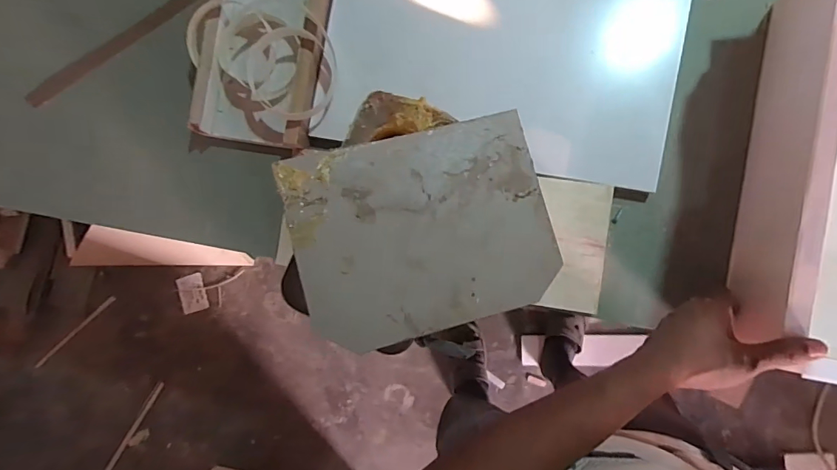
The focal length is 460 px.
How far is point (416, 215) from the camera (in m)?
0.29
